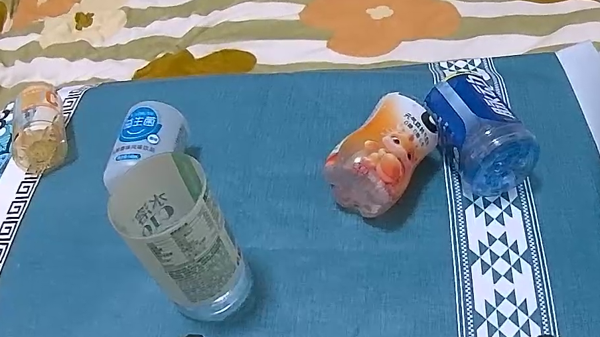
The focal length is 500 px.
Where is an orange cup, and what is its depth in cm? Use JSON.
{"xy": [383, 157], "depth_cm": 34.2}
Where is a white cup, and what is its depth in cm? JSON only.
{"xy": [144, 140], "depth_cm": 35.5}
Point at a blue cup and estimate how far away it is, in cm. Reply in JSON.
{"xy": [486, 131], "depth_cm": 34.8}
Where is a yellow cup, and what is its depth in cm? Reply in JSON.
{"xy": [39, 127], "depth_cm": 38.7}
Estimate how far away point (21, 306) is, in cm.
33.4
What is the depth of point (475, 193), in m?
0.375
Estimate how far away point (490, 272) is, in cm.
34.8
